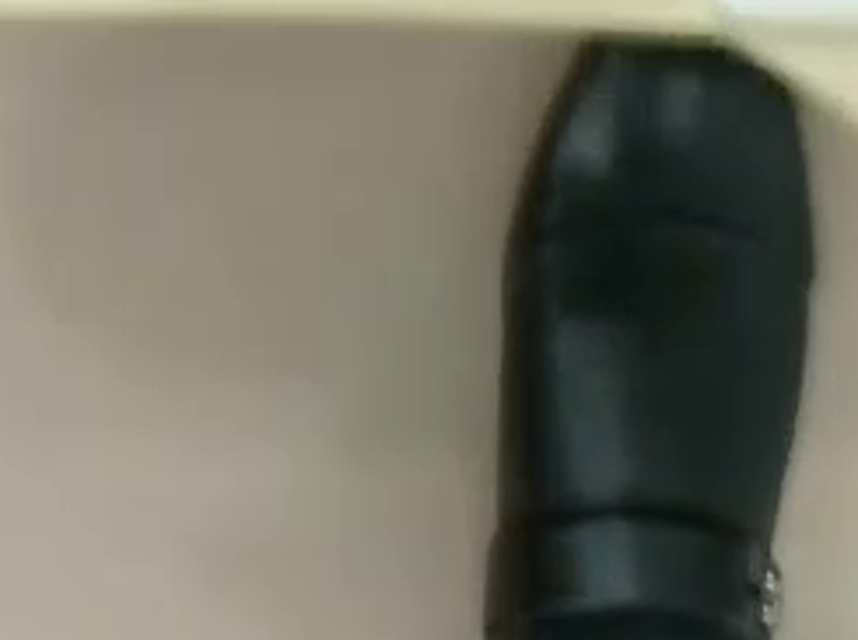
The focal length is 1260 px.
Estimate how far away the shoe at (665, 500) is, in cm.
33.7
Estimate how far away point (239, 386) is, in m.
0.371
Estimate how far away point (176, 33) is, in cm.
33.0
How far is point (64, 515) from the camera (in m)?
0.389
